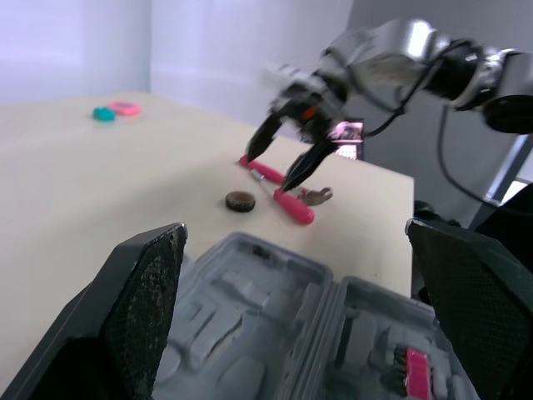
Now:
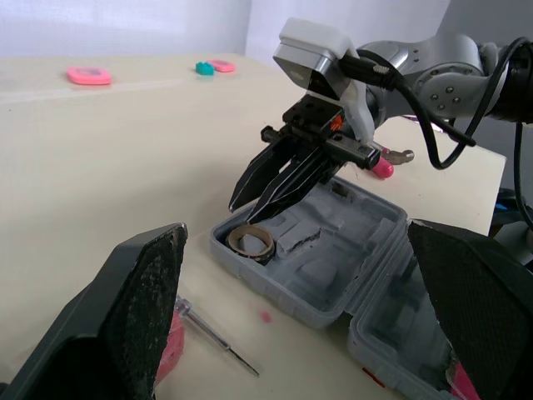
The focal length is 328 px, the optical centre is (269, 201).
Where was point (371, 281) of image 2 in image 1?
[304, 375]
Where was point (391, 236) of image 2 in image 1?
[320, 306]
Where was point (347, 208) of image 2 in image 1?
[271, 273]
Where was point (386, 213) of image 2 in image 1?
[312, 274]
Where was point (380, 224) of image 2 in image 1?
[306, 292]
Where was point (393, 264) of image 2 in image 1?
[325, 342]
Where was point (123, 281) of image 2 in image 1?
on the gripper
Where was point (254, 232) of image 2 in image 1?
hidden
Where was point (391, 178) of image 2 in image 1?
[312, 223]
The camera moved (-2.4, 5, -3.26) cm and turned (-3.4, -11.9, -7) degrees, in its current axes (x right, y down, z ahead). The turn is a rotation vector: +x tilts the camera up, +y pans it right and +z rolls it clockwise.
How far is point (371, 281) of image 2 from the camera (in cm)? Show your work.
Same point in image 1: (304, 375)
Lens distortion: small
With the camera's turn undone = (304, 375) rotated by (3.4, 11.9, 7) degrees = (352, 364)
Disparity in y = 364 - 281 = 83 px
Pixels from centre = 364 - 201 = 163 px
Depth = (focal length · move down - pixels from centre · move ahead) / disparity = (328 · 5 - 163 · (-3.26)) / 83 = (1640 - (-531.38)) / 83 = 2171.38 / 83 = 26.2 cm
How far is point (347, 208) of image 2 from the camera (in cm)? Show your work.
Same point in image 1: (271, 273)
Lens distortion: small
With the camera's turn undone = (271, 273) rotated by (3.4, 11.9, 7) degrees = (332, 258)
Disparity in y = 258 - 208 = 50 px
Pixels from centre = 258 - 201 = 57 px
Depth = (focal length · move down - pixels from centre · move ahead) / disparity = (328 · 5 - 57 · (-3.26)) / 50 = (1640 - (-185.82)) / 50 = 1825.82 / 50 = 36.5 cm
